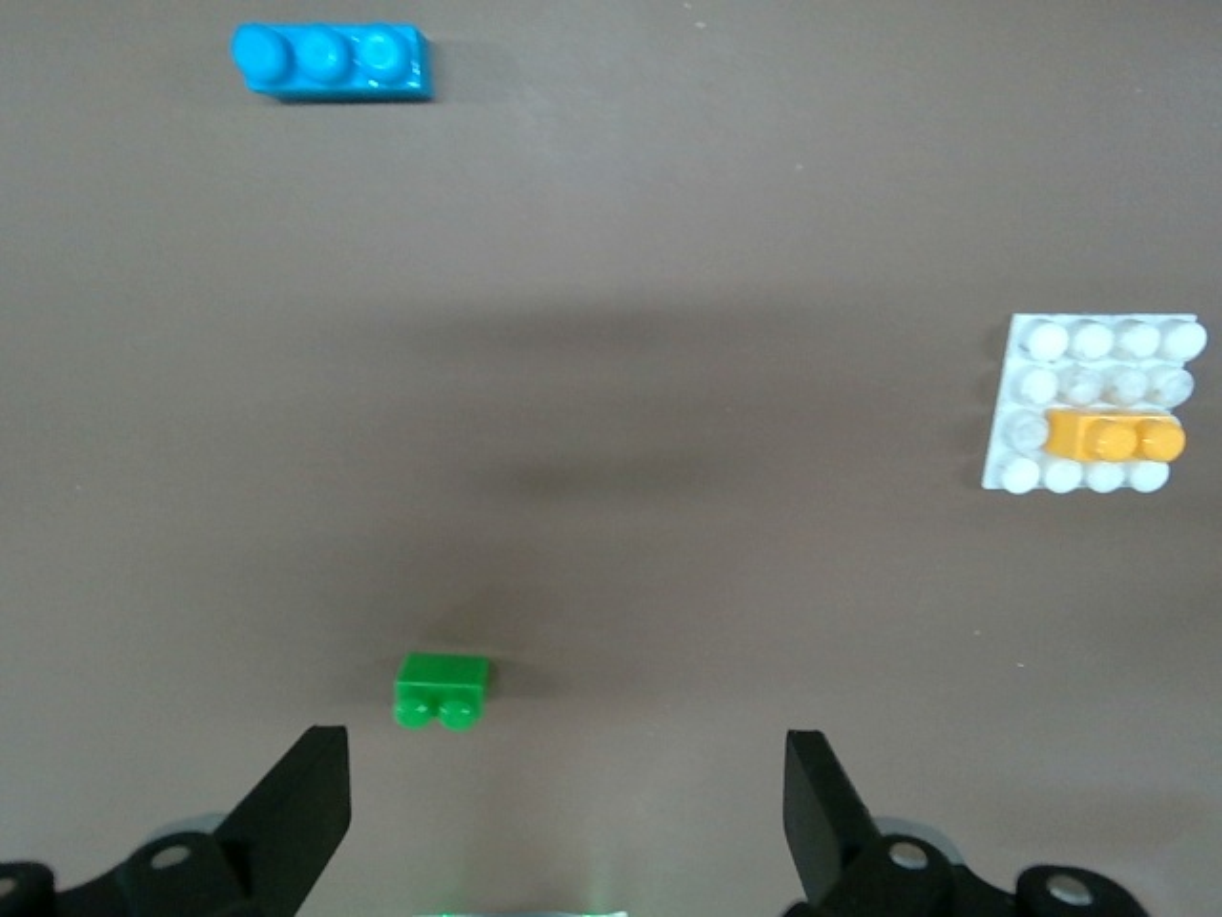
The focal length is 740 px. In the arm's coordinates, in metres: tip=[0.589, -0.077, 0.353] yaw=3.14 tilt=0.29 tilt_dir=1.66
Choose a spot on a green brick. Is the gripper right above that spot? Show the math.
Green brick: at (443, 688)
Going straight down, the gripper lands at: (585, 362)
Gap right in the picture ≈ -0.113 m
Gap up in the picture ≈ -0.232 m
Picture right, in the arm's axes = (cos(yaw), sin(yaw)) = (cos(3.14), sin(3.14)) = (-1.000, 0.002)
Picture up, in the arm's axes = (-sin(yaw), cos(yaw)) = (-0.002, -1.000)
Move = gap right × picture right + gap up × picture up = -0.113 × (-1.000, 0.002) + (-0.232) × (-0.002, -1.000) = (0.113, 0.232) m
Goal = tip + move = (0.589, -0.077) + (0.113, 0.232) = (0.702, 0.155) m
Length of the move = √(0.113² + 0.232²) = 0.258 m
Lined up (within 0.02 m)? 0.258 ≥ 0.02, so no
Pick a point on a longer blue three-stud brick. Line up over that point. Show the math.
Longer blue three-stud brick: at (333, 62)
Going straight down, the gripper lands at: (585, 362)
Gap right in the picture ≈ -0.126 m
Gap up in the picture ≈ 0.177 m
Picture right, in the arm's axes = (cos(yaw), sin(yaw)) = (cos(3.14), sin(3.14)) = (-1.000, 0.002)
Picture up, in the arm's axes = (-sin(yaw), cos(yaw)) = (-0.002, -1.000)
Move = gap right × picture right + gap up × picture up = -0.126 × (-1.000, 0.002) + 0.177 × (-0.002, -1.000) = (0.126, -0.177) m
Goal = tip + move = (0.589, -0.077) + (0.126, -0.177) = (0.715, -0.254) m
Length of the move = √(0.126² + (-0.177)²) = 0.217 m
Lined up before moving (within 0.02 m)? 0.217 ≥ 0.02, so no
